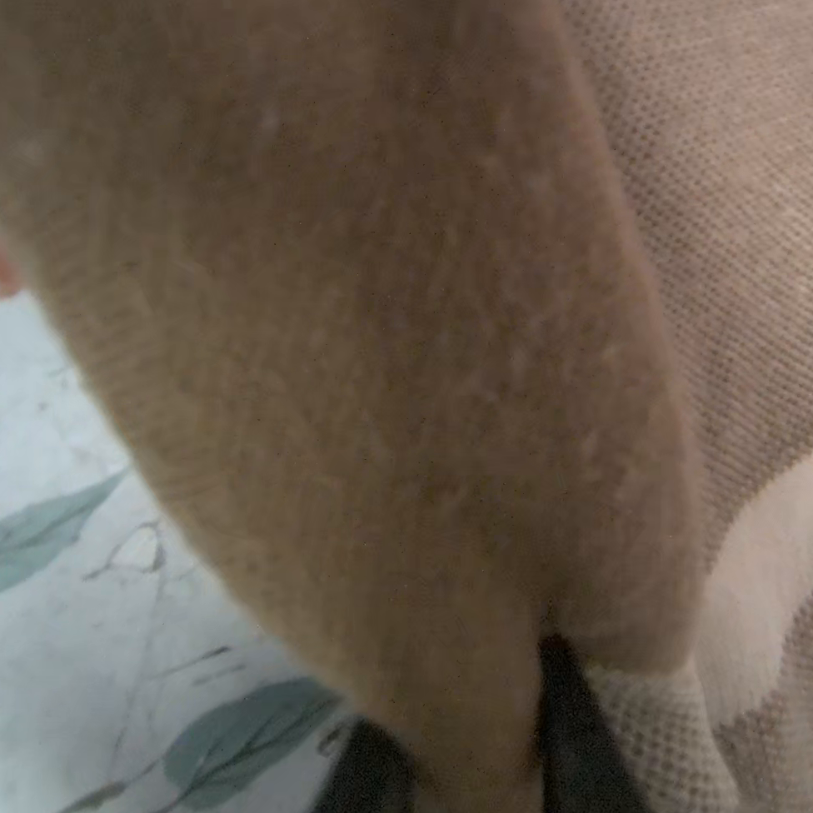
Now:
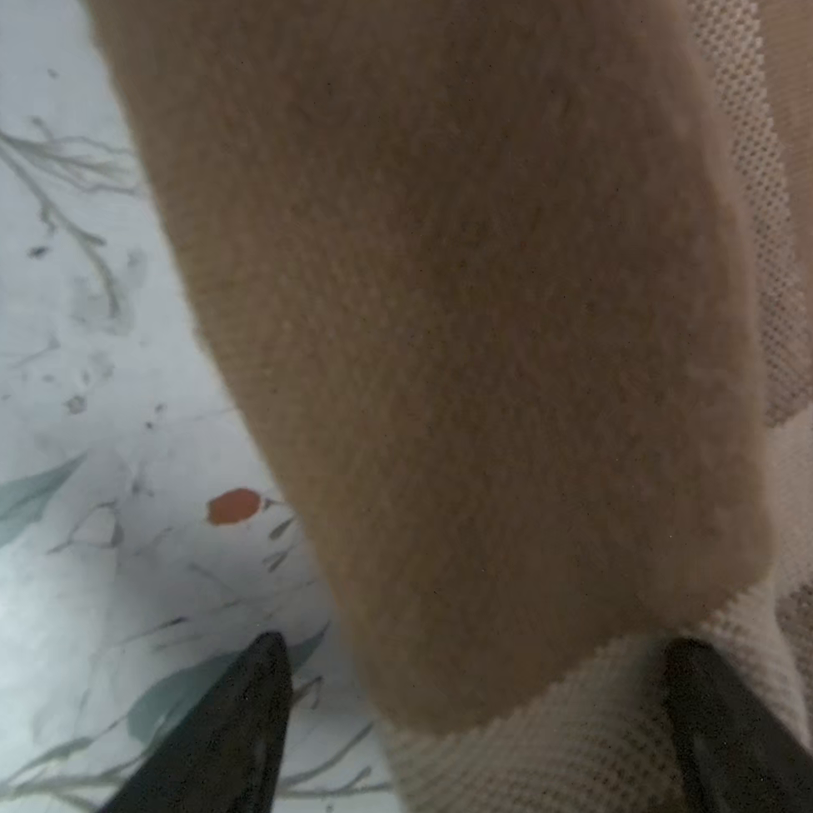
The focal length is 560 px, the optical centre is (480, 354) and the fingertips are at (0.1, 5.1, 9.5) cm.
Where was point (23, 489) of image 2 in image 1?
[59, 508]
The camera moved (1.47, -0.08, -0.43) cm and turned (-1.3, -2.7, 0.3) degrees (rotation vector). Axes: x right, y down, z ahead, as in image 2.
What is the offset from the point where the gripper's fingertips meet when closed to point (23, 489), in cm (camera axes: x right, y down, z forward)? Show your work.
Same point in image 1: (59, 508)
Lens distortion: small
With the camera's turn undone = (59, 508) rotated by (1.3, 2.7, -0.3) degrees = (102, 492)
Disparity in x = 102 - 23 = 79 px
Pixels from centre = 102 - 480 = -378 px
Depth = (focal length * move right - pixels from centre * move ahead) / disparity = (560 * 1.47 - (-378) * (-0.43)) / 79 = (823.2 - 162.54) / 79 = 660.66 / 79 = 8.4 cm
Right of the camera = (x - centre x) * depth / focal length = (23 - 480) * 8.4 / 560 = -6.9 cm
Down from the camera = (y - centre y) * depth / focal length = (489 - 354) * 8.4 / 560 = 2.0 cm
From the fingertips = (right, down, depth) - fingertips = (-6.9, 2.0, 8.4) - (0.1, 5.1, 9.5) = (-7.0, -3.1, -1.1) cm
Would closing now pinch that exact spot? no
